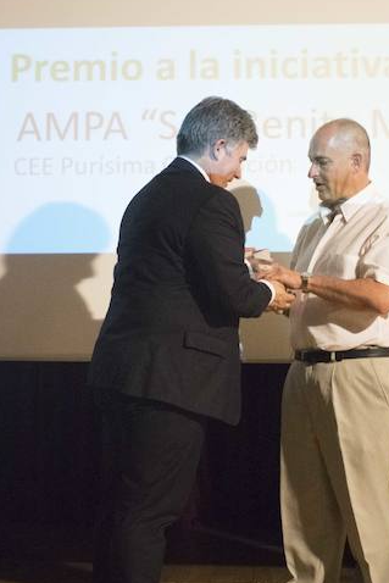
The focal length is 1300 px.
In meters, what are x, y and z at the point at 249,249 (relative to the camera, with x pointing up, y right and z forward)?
(0.12, 0.15, 3.65)

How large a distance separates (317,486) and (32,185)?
118 centimetres

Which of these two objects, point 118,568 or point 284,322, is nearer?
point 118,568

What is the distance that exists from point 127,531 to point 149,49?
1.41m

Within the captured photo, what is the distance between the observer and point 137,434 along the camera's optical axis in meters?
3.32

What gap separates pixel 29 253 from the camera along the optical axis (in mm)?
3773

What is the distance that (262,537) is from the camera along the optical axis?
6341 millimetres

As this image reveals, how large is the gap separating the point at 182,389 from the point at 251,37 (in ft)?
3.66

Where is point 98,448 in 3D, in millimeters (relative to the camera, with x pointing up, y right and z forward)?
(-821, -505, 6781)

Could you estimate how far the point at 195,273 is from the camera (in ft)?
10.9

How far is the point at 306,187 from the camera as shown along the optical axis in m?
3.74

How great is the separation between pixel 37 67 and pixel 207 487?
10.5 ft

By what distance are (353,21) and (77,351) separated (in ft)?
4.05

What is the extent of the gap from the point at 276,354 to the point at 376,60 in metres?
0.89

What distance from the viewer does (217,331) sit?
3363 mm

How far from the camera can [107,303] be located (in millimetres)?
3767

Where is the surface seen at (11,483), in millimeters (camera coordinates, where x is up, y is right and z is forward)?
(-1005, -958, 6757)

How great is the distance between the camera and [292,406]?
3633mm

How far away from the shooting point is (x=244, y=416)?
21.9 ft
